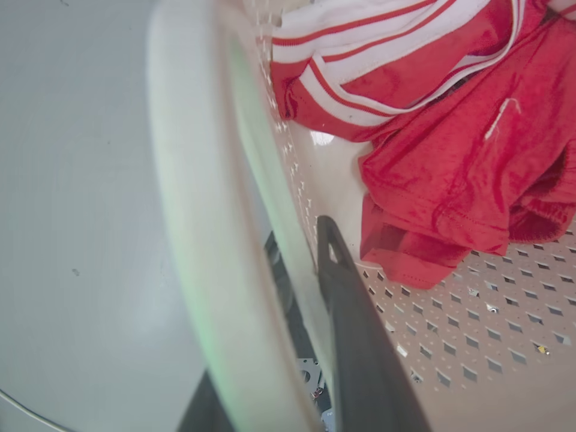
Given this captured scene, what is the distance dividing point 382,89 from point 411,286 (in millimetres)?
139

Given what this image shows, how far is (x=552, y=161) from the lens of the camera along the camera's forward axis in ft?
0.535

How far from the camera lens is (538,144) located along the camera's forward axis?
0.544ft

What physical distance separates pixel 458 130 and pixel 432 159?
0.078 ft

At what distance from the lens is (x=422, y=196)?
190 millimetres

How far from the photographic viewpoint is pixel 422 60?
0.167 m

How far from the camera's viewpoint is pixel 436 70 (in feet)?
0.554

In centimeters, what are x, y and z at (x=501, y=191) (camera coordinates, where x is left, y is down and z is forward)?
(-13.6, -1.5, 17.5)

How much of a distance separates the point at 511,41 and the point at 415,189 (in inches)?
4.04

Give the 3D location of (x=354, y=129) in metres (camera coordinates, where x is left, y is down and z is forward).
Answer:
(-0.046, -0.059, 0.198)

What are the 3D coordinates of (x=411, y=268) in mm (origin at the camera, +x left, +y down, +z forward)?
(-89, 38, 207)

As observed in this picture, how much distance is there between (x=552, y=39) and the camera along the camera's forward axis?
15.1cm

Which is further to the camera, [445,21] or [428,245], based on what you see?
[428,245]

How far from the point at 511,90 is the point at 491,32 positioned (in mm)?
37

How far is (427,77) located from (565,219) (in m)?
0.130

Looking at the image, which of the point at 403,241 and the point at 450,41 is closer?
the point at 450,41

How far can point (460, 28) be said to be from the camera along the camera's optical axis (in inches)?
6.15

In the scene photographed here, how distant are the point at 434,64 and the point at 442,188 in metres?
0.077

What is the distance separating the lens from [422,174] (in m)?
0.188

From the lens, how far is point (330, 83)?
0.180 metres
